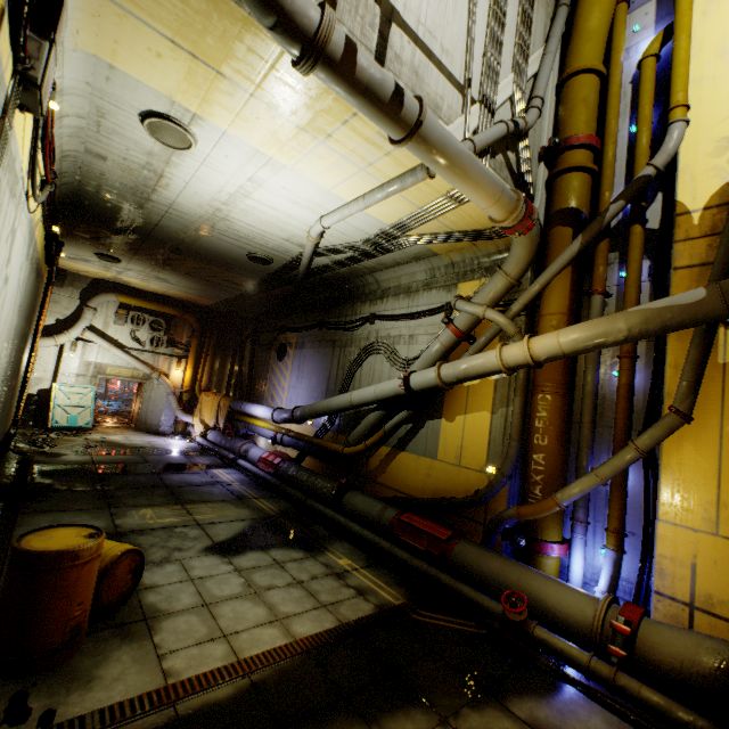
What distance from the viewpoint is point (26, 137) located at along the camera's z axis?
171 inches

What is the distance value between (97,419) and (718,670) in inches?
939

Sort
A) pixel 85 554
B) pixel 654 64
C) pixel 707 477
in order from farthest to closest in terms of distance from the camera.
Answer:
pixel 654 64, pixel 707 477, pixel 85 554

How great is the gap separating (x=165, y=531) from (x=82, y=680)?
388 centimetres

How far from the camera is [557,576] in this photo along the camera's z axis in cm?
662

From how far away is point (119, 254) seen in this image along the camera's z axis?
13320 millimetres

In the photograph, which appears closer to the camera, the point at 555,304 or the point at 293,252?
the point at 555,304

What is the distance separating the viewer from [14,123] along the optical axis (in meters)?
3.65

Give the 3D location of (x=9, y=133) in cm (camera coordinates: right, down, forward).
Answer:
(-330, -215, 339)

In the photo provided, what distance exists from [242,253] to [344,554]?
9030 mm

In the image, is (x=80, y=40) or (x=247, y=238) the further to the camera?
(x=247, y=238)

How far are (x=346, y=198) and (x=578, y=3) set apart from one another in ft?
21.0

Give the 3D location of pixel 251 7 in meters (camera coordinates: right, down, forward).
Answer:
(-1.09, -3.42, 3.49)

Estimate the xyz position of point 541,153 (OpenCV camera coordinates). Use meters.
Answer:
(3.76, -4.48, 7.73)

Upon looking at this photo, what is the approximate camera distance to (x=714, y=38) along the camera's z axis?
20.2 feet

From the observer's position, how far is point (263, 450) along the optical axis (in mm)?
13750

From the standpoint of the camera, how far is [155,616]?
473cm

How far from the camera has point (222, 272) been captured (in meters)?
13.7

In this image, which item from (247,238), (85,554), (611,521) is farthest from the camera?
(247,238)

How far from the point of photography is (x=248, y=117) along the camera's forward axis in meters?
5.59

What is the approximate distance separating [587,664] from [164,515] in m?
8.09

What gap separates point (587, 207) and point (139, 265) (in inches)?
597

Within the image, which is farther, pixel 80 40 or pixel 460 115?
pixel 460 115
